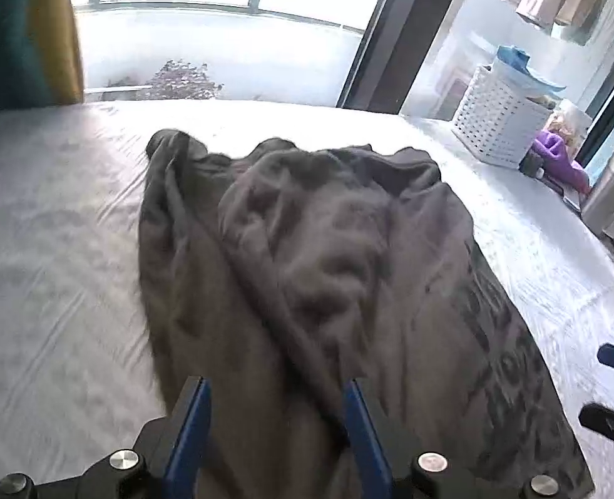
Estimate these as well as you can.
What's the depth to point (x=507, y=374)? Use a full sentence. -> Point (x=507, y=374) sits 204 millimetres from the camera.
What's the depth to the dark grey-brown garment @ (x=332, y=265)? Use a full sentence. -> The dark grey-brown garment @ (x=332, y=265) sits 206 millimetres from the camera.
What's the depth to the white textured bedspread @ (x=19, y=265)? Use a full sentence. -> The white textured bedspread @ (x=19, y=265) sits 175 millimetres from the camera.
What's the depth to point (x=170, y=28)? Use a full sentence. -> Point (x=170, y=28) sits 1423 millimetres from the camera.
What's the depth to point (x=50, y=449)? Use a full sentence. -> Point (x=50, y=449) sits 122 millimetres from the camera.
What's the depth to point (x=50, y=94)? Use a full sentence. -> Point (x=50, y=94) sits 278 millimetres from the camera.
